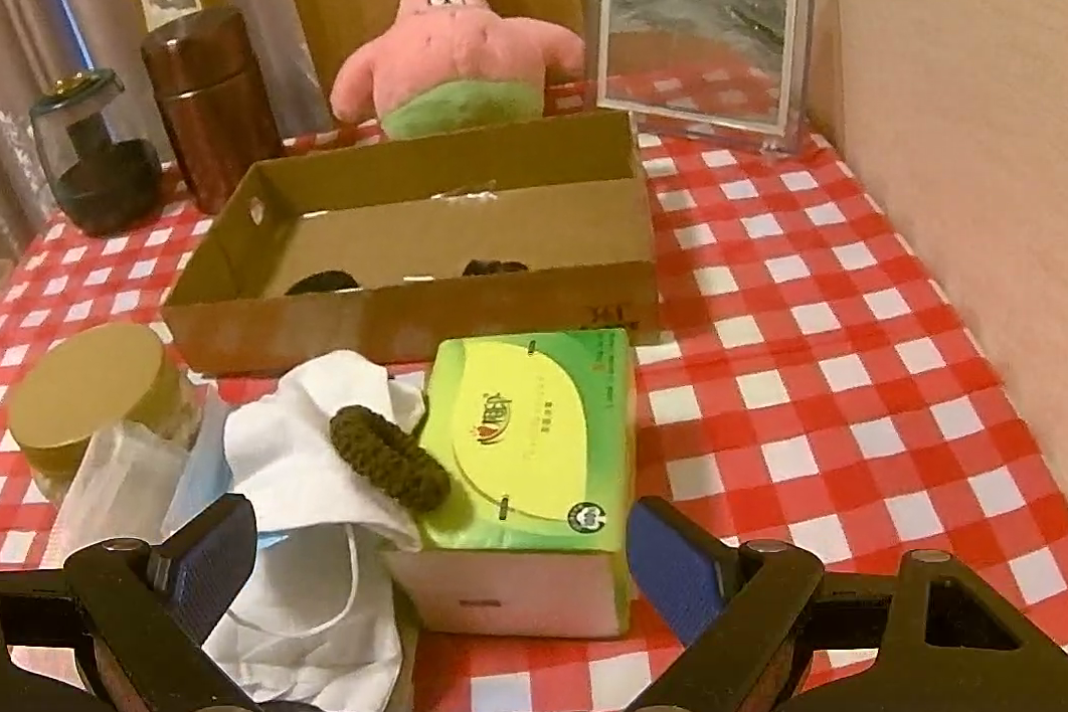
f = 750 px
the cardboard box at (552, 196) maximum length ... 336 mm
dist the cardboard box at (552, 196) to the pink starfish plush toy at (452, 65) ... 137 mm
